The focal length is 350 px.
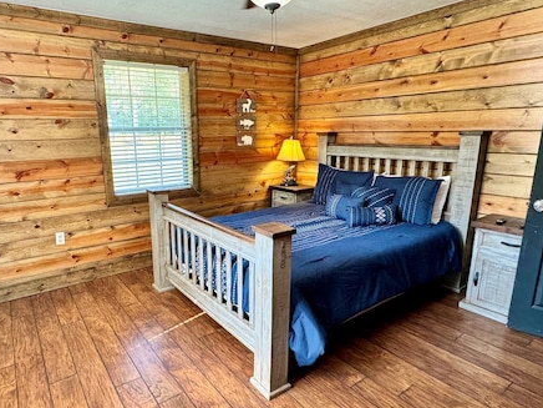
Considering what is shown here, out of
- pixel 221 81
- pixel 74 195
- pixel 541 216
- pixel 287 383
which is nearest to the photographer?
pixel 287 383

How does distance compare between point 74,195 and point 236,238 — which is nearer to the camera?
point 236,238

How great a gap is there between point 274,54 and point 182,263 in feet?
9.33

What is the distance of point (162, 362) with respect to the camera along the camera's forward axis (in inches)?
82.8

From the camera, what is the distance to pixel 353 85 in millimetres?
3995

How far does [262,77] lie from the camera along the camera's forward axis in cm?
421

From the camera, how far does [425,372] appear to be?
219 cm

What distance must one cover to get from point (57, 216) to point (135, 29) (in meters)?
1.87

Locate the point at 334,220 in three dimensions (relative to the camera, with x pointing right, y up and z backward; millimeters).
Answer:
(534, -147, -3217)

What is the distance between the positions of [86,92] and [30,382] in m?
2.32

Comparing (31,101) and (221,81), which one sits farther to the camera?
(221,81)

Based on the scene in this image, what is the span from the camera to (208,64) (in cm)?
370

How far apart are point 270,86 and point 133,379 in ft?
11.5

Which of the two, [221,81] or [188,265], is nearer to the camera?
[188,265]

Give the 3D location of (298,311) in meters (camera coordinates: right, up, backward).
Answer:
(0.13, -0.58, -1.92)

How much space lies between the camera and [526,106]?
9.57ft

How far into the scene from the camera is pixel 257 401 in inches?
73.0

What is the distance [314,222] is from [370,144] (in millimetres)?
1328

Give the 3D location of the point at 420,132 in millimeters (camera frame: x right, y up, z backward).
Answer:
(1378, 671, -3554)

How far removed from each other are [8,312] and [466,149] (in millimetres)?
3956

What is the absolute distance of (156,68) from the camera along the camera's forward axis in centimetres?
336

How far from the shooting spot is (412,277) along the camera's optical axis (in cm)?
269

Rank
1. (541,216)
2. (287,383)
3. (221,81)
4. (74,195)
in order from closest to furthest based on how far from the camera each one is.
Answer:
1. (287,383)
2. (541,216)
3. (74,195)
4. (221,81)
